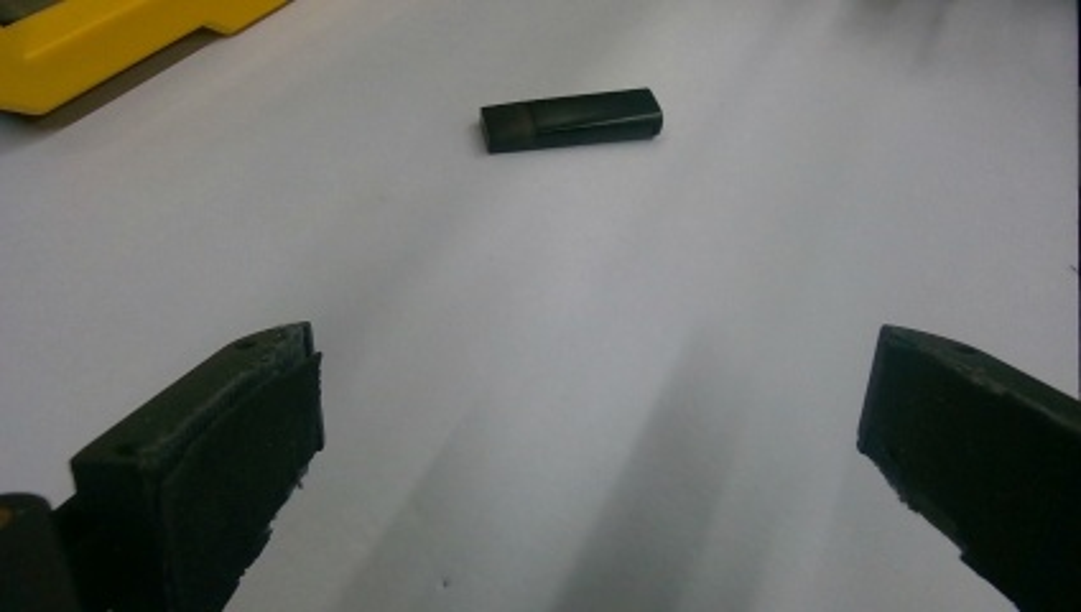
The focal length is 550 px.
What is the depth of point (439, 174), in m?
0.176
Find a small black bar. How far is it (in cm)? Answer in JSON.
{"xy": [618, 116], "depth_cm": 18.7}
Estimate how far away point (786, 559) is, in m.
0.124
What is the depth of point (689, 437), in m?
0.137
